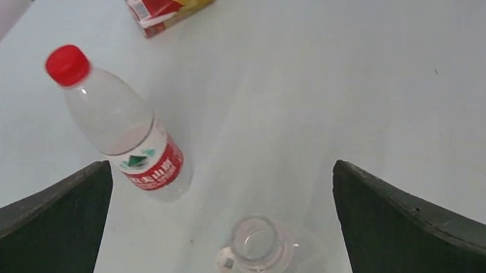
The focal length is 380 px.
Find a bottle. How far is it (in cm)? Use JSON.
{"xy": [115, 119], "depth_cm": 33.4}
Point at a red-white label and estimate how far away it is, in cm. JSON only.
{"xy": [152, 165], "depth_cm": 38.9}
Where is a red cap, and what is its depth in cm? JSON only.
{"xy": [67, 65], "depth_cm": 29.3}
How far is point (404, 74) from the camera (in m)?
0.466
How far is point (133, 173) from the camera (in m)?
0.388
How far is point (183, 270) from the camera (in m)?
0.410
